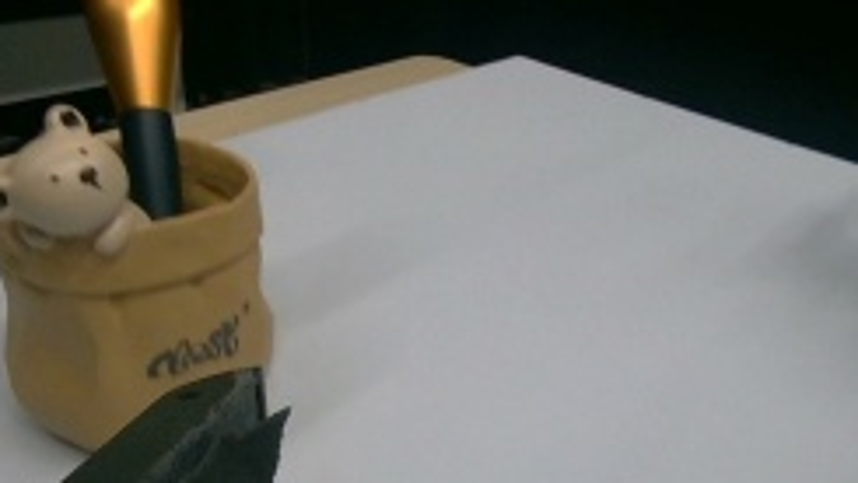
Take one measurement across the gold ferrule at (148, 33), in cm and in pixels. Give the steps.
Real size ≈ 2.6 cm
Opposite edges: (96, 38), (179, 31)
Size in pixels = √((179 − 96)² + (38 − 31)²) = 83 px
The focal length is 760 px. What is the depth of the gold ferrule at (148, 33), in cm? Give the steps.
Depth = focal length × real size ÷ size in pixels = 760 × 2.6 ÷ 83 = 23.8 cm
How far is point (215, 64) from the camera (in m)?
2.193
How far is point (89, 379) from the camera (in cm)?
22.3
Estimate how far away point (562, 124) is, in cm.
54.4
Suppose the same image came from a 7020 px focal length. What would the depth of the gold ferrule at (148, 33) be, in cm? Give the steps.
Depth = focal length × real size ÷ size in pixels = 7020 × 2.6 ÷ 83 = 219.9 cm
